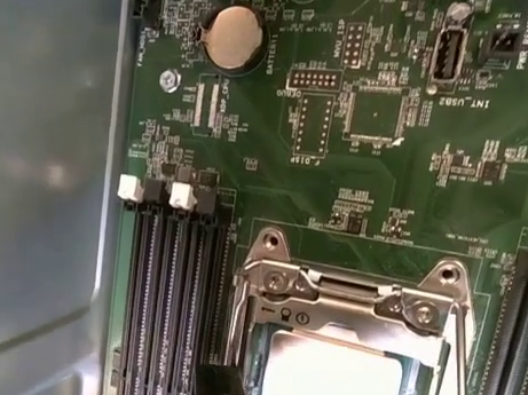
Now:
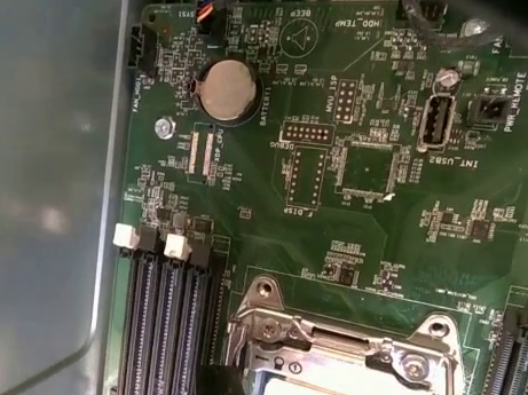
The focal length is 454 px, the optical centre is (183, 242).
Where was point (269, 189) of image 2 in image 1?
[276, 138]
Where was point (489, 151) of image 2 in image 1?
[501, 90]
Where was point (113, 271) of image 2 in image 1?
[118, 227]
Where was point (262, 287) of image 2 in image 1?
[269, 240]
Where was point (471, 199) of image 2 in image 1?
[482, 140]
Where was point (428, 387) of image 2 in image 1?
[438, 333]
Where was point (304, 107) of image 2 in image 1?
[311, 53]
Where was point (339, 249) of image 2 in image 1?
[347, 197]
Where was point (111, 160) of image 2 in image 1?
[116, 115]
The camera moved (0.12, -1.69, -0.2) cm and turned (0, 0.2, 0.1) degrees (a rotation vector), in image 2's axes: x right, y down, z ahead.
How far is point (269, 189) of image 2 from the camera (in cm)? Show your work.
In image 1: (276, 138)
Lens distortion: small
Corrected for the turn = (276, 138) rotated by (0, -0.2, -0.1) degrees = (274, 138)
Disparity in y = 138 - 189 = -51 px
Pixels from centre = 138 - 242 = -104 px
Depth = (focal length · move down - pixels from centre · move ahead) / disparity = (454 · (-1.69) - (-104) · (-0.2)) / (-51) = (-767.26 - 20.8) / (-51) = -788.06 / (-51) = 15.5 cm
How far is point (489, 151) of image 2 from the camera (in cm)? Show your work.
In image 1: (501, 90)
Lens distortion: small
Corrected for the turn = (501, 90) rotated by (0, -0.2, -0.1) degrees = (498, 90)
Disparity in y = 90 - 151 = -61 px
Pixels from centre = 90 - 242 = -152 px
Depth = (focal length · move down - pixels from centre · move ahead) / disparity = (454 · (-1.69) - (-152) · (-0.2)) / (-61) = (-767.26 - 30.4) / (-61) = -797.66 / (-61) = 13.1 cm
